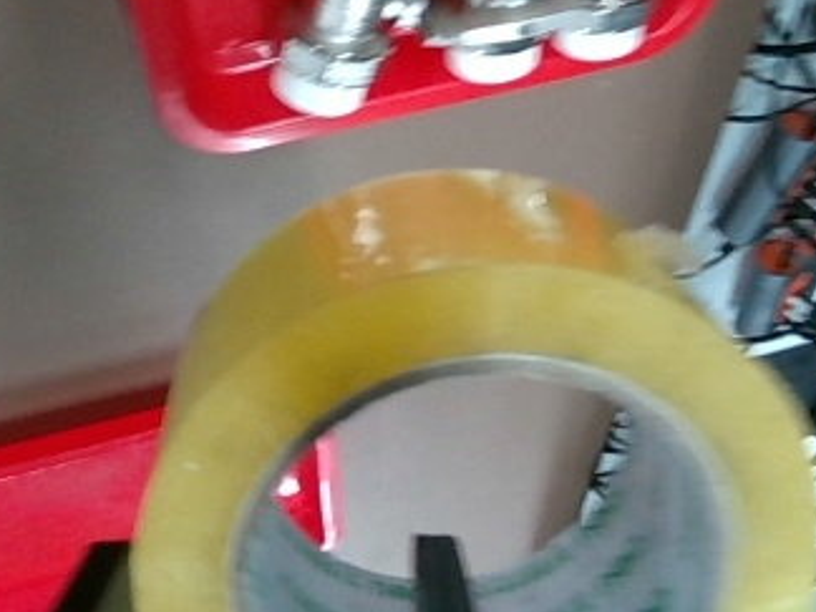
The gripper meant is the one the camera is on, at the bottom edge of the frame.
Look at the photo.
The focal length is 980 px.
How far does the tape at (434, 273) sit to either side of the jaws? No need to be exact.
Right by 1 inch.

